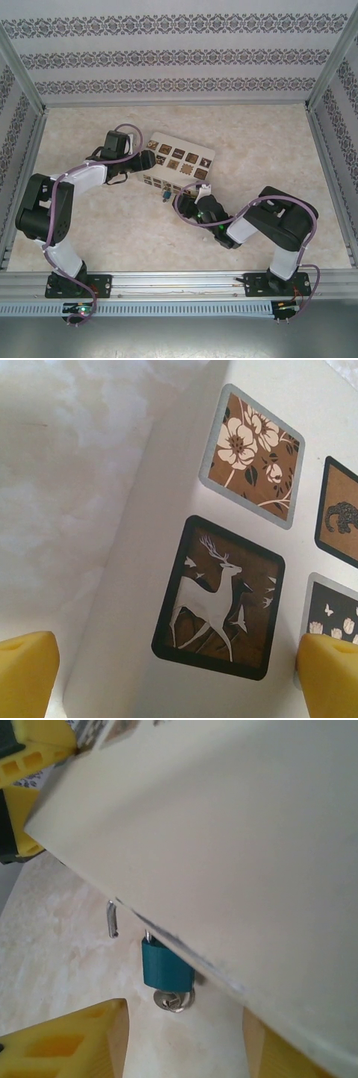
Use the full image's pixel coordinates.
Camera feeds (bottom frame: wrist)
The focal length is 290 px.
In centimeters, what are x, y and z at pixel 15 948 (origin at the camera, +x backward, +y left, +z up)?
(-39.0, 21.6, -6.6)

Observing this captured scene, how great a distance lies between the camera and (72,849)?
10.1 centimetres

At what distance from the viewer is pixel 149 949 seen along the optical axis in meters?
0.129

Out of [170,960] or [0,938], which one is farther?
[0,938]

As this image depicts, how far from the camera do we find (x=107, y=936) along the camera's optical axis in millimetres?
227

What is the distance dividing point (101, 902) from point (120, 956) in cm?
7.1

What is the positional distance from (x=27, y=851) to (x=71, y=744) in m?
0.104

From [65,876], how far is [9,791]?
0.481ft

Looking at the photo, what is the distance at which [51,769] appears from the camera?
70.6cm

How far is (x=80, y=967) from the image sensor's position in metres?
0.240

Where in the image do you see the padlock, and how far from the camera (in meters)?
(166,970), 0.128 meters

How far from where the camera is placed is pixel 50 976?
0.274 m

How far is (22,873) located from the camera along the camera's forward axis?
55.1 centimetres

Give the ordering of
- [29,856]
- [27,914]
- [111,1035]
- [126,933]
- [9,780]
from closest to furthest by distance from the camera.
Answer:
[111,1035] < [9,780] < [126,933] < [29,856] < [27,914]

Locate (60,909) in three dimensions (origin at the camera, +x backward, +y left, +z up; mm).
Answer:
(-326, 130, -12)

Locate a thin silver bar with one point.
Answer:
(112, 920)

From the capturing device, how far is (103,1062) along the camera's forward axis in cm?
6.7

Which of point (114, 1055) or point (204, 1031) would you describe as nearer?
point (114, 1055)

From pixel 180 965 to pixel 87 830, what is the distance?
2.67 inches

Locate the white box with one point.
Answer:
[281, 846]
